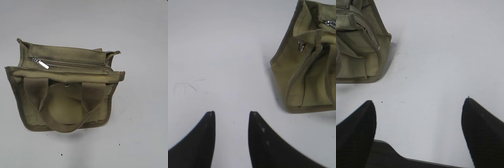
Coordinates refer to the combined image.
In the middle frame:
The gripper's remaining advance to be level with the bag at (306, 66) is 3.4 inches.
In the wrist camera image, pointing straight at the bag at (306, 66) requires the gripper to move up.
